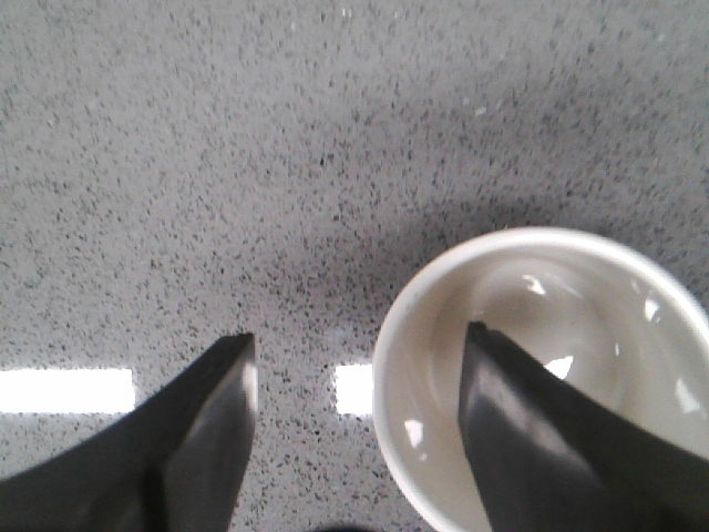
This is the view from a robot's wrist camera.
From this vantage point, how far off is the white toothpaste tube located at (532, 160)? No white toothpaste tube in view
how far is it pixel (280, 333) to pixel (392, 167) Approximately 3.7 inches
Does this frame include the mug? (Y/N) Y
Let me know the depth of pixel (605, 70). Approximately 9.2 inches
